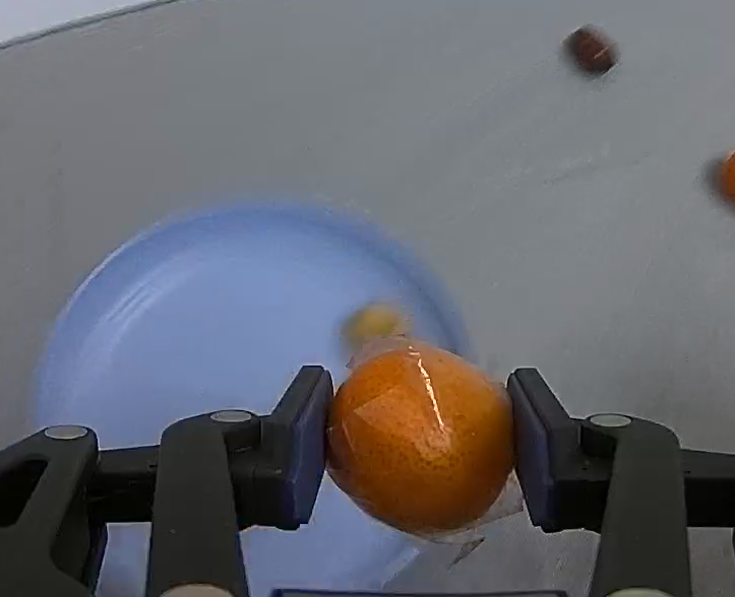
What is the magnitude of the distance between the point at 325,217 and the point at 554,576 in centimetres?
19.3

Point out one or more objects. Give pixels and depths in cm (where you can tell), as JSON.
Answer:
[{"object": "dark red fruit", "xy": [592, 49], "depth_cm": 41.4}, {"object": "grey cloth", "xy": [651, 338], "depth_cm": 34.3}, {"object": "light blue plate", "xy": [203, 328], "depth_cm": 35.2}, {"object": "small yellow fruit", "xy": [378, 323]}]

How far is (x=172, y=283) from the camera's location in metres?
0.360

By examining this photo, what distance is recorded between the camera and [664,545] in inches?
2.82

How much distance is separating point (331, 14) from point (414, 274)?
205mm

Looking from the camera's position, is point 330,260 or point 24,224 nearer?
point 330,260

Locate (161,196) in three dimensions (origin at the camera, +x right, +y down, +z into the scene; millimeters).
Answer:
(-112, -53, 397)

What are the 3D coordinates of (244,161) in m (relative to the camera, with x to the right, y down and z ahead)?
(-0.068, -0.073, 0.405)

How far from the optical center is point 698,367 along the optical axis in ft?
1.095

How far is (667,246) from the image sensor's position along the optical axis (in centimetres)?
36.6

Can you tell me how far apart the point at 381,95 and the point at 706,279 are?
0.679ft

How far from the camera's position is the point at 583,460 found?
4.02 inches

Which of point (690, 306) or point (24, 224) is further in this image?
point (24, 224)

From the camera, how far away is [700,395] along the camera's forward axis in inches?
12.87

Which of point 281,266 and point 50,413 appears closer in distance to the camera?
point 50,413

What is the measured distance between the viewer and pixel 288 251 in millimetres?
364

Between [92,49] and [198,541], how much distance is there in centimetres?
45.1

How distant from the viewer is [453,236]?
0.377 meters
